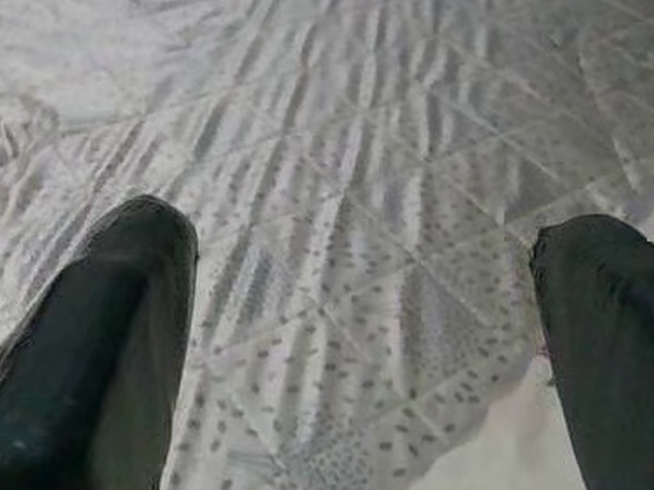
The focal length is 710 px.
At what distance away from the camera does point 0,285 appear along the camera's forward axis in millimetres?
535

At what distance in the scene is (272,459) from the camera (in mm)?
455

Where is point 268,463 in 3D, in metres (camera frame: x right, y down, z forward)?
(-0.037, 0.137, 0.453)

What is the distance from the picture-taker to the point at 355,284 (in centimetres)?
56.6

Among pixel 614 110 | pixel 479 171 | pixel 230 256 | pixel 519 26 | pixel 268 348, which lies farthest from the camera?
pixel 519 26

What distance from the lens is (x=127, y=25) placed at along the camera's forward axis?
821 millimetres

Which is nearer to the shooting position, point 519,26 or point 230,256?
point 230,256

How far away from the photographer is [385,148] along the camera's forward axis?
692 mm

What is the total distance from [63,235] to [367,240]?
252 millimetres

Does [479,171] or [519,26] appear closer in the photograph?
[479,171]

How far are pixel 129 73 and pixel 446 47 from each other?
0.369m

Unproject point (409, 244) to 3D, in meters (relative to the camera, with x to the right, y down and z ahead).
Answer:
(0.070, -0.001, 0.602)

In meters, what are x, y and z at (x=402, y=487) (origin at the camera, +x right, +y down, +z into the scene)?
(0.047, 0.151, 0.451)

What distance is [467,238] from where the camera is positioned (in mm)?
614

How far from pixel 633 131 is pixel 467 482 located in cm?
53.0

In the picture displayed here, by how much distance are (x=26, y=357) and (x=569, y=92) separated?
807 millimetres

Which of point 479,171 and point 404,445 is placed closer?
point 404,445

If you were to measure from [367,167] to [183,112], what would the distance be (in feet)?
0.647

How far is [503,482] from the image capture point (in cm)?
33.9

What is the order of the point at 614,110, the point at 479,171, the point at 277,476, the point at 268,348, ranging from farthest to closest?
the point at 614,110, the point at 479,171, the point at 268,348, the point at 277,476

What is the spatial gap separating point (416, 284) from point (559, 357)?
0.475 m

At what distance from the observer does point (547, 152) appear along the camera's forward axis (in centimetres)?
71.0

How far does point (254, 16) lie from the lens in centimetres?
85.5
